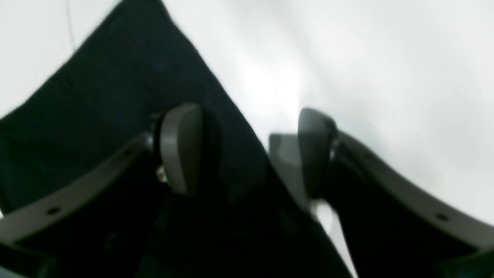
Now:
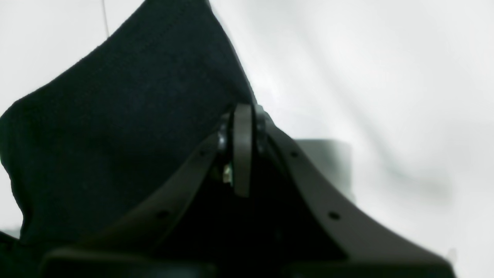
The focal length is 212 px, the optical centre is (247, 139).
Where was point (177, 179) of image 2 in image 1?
on the gripper
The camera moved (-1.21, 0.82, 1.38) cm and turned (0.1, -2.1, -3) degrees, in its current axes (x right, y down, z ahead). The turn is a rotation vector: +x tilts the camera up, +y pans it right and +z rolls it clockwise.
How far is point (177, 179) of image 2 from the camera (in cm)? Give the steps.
In image 1: it moves with the camera, so can't triangulate
Depth by eye ≈ 7.3 cm
